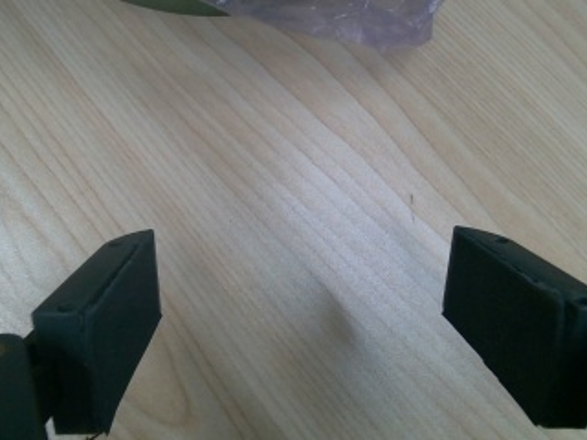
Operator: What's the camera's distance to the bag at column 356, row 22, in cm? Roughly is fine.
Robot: I'd estimate 17 centimeters.
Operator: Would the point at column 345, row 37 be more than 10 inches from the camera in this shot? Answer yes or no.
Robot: No.
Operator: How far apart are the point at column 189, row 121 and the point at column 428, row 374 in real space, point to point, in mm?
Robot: Around 113 millimeters.
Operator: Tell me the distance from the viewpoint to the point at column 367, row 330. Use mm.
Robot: Its depth is about 127 millimeters.
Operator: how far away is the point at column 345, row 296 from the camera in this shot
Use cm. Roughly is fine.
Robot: The camera is 13 centimeters from the point at column 345, row 296.
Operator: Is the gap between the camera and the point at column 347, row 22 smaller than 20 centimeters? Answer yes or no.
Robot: Yes.
